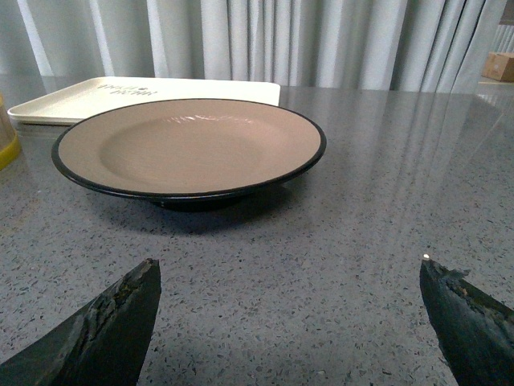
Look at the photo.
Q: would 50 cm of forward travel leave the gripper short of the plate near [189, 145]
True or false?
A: False
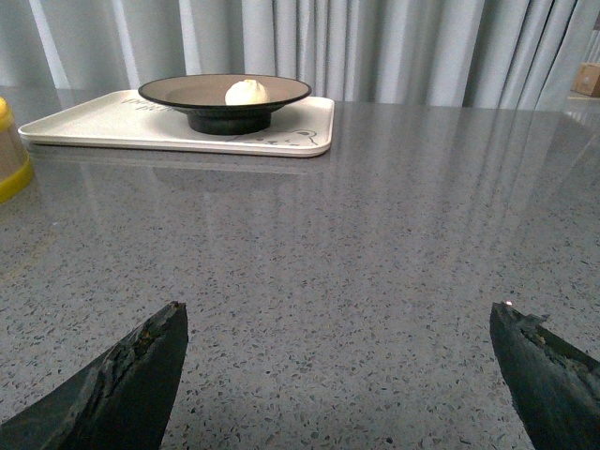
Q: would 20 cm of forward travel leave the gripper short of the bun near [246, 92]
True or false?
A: True
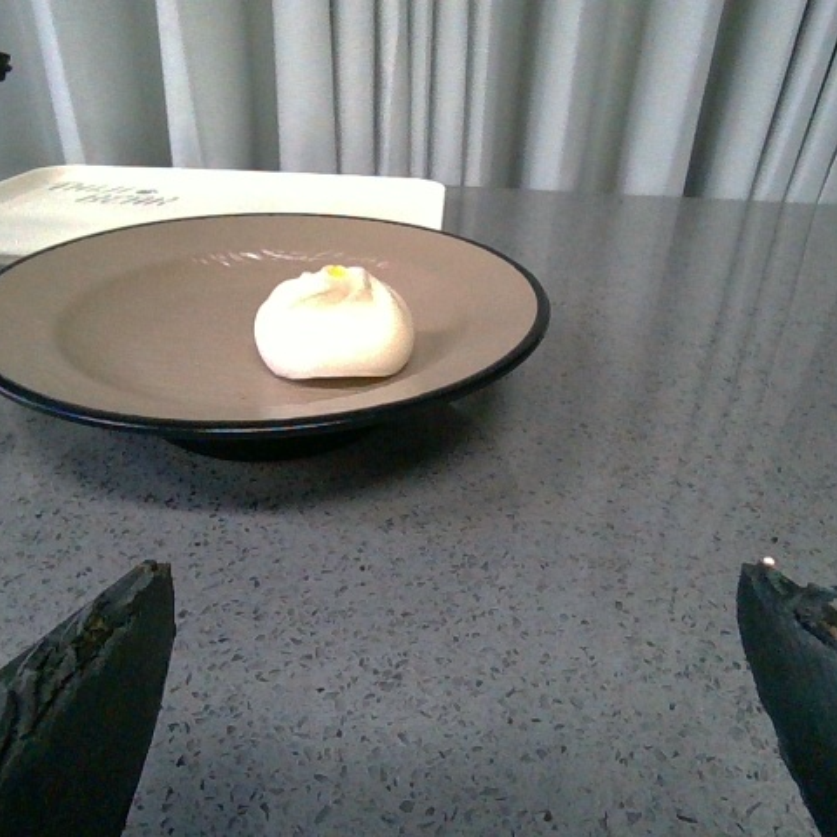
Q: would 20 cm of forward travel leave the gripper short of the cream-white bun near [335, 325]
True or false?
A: False
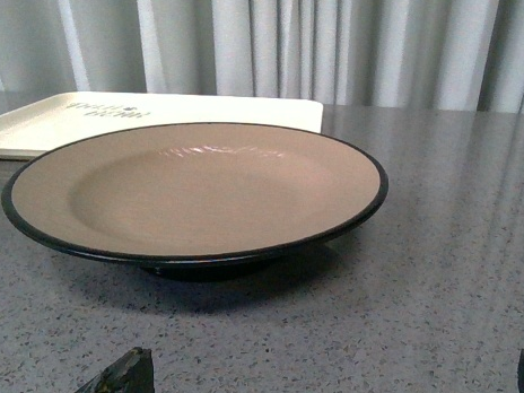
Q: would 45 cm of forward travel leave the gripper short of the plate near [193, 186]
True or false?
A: False
